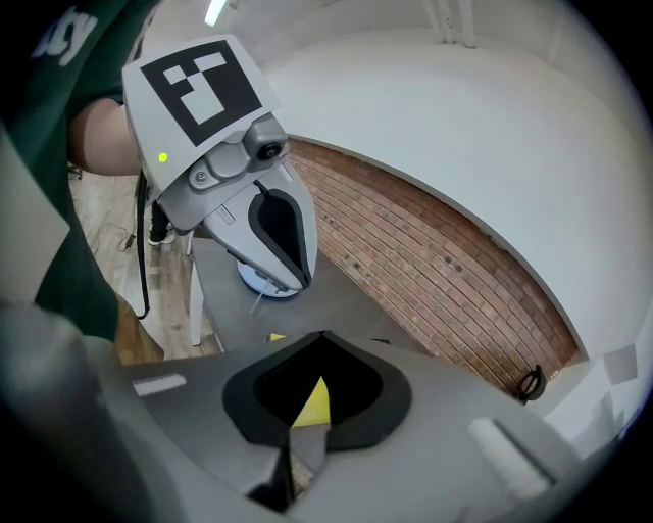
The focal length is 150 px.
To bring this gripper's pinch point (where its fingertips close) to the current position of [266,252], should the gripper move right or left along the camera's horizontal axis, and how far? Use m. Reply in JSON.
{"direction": "left", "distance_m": 0.038}

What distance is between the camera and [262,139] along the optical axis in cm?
7.7

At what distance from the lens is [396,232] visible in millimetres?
842

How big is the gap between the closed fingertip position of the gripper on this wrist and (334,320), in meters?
0.494

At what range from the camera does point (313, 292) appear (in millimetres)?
638

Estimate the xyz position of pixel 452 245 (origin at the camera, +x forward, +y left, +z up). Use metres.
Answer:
(0.673, -0.667, 0.062)

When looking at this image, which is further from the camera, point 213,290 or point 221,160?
point 213,290

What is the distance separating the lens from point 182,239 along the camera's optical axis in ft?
4.331

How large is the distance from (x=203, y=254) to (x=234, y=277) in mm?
139

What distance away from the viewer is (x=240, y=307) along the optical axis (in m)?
0.381

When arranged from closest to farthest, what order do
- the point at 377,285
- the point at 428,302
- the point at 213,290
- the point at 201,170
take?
the point at 201,170
the point at 213,290
the point at 428,302
the point at 377,285

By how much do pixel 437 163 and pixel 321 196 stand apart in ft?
2.593

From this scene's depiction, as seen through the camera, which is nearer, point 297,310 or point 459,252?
point 297,310

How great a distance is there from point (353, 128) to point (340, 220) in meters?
0.641

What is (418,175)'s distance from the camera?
657 millimetres

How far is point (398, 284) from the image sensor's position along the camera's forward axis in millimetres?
832

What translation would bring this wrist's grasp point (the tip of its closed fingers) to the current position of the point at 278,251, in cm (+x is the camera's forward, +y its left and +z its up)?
(1.5, 3.1, 5.8)

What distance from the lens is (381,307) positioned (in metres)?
0.864

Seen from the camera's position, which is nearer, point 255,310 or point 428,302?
point 255,310

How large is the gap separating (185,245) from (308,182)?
1.421 m

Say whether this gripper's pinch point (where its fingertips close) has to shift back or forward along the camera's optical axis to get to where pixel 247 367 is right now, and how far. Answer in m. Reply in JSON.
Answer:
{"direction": "back", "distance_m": 0.056}

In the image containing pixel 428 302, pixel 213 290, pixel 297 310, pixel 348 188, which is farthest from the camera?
pixel 348 188

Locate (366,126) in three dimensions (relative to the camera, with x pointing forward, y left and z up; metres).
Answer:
(0.792, -0.267, 0.836)

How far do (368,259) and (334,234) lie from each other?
0.306m

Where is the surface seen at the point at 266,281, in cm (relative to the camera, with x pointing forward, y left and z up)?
(51.2, 20.1, -8.3)

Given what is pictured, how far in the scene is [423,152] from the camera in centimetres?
62.7

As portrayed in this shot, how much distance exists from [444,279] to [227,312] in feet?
3.113
